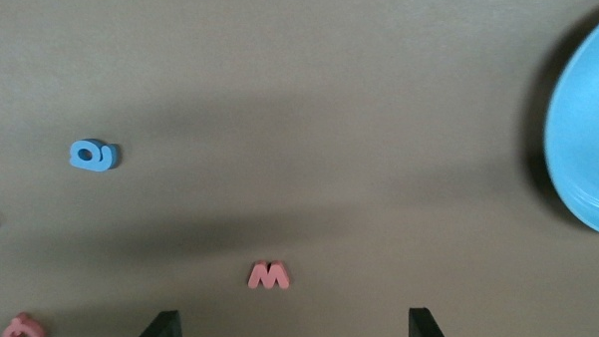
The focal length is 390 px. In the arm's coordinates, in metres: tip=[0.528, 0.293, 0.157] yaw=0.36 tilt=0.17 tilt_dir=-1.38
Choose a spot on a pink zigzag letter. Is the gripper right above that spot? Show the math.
Pink zigzag letter: pixel (262, 274)
Where the gripper would land: (311, 190)
Error right in the picture ≈ -0.044 m
Error up in the picture ≈ -0.074 m
Picture right, in the arm's axes = (cos(yaw), sin(yaw)) = (cos(0.36), sin(0.36)) = (0.936, 0.352)
Picture up, in the arm's axes = (-sin(yaw), cos(yaw)) = (-0.352, 0.936)
Move = error right · picture right + error up · picture up = -0.044 · (0.936, 0.352) + (-0.074) · (-0.352, 0.936) = (-0.015, -0.085) m
Goal = tip + move = (0.528, 0.293) + (-0.015, -0.085) = (0.513, 0.208) m
Distance to move = √((-0.015)² + (-0.085)²) = 0.086 m
Lined up (within 0.02 m)? 0.086 ≥ 0.02, so no
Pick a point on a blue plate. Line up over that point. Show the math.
Blue plate: pixel (592, 115)
Where the gripper would land: (311, 190)
Error right in the picture ≈ 0.221 m
Error up in the picture ≈ 0.061 m
Picture right, in the arm's axes = (cos(yaw), sin(yaw)) = (cos(0.36), sin(0.36)) = (0.936, 0.352)
Picture up, in the arm's axes = (-sin(yaw), cos(yaw)) = (-0.352, 0.936)
Move = error right · picture right + error up · picture up = 0.221 · (0.936, 0.352) + 0.061 · (-0.352, 0.936) = (0.185, 0.135) m
Goal = tip + move = (0.528, 0.293) + (0.185, 0.135) = (0.713, 0.428) m
Distance to move = √(0.185² + 0.135²) = 0.229 m
Lined up already (within 0.02 m)? 0.229 ≥ 0.02, so no
